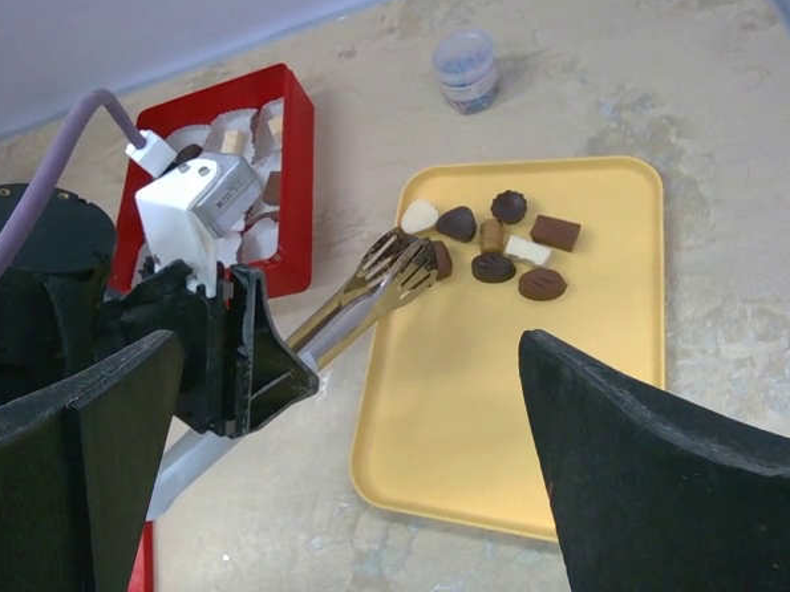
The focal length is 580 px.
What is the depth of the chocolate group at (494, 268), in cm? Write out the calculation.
Physical size ≈ 3.4 cm
Endpoints: (472, 268), (514, 268)
Size in pixels = 514 − 472 = 42 px
Distance = focal length × physical size / size in pixels = 580 × 3.4 / 42 = 47.0 cm
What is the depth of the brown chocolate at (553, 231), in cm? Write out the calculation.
Physical size ≈ 3.5 cm
Endpoints: (533, 226), (577, 238)
Size in pixels = √((577 − 533)² + (238 − 226)²) = 46 px
Distance = focal length × physical size / size in pixels = 580 × 3.5 / 46 = 44.1 cm
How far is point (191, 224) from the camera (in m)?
0.285
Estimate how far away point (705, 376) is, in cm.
39.7
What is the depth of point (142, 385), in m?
0.122
